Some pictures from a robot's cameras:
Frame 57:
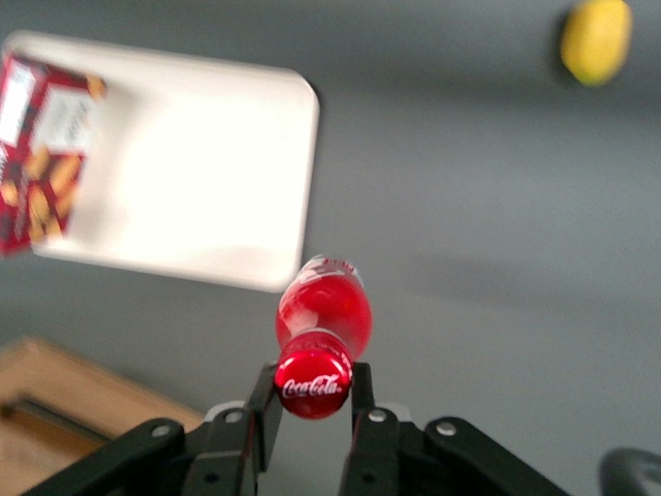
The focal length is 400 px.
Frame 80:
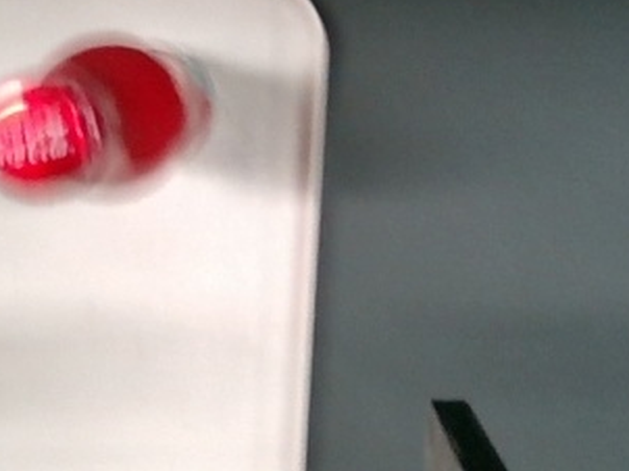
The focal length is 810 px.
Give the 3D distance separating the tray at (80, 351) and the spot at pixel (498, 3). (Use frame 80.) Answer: 25.3 centimetres.
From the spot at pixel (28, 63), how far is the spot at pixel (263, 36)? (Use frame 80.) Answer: 11.0 centimetres.
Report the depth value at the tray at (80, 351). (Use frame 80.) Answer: 37.4 centimetres.
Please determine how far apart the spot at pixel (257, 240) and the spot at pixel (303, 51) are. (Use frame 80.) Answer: 8.9 centimetres.
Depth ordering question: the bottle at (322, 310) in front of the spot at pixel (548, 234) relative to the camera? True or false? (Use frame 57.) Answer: True.
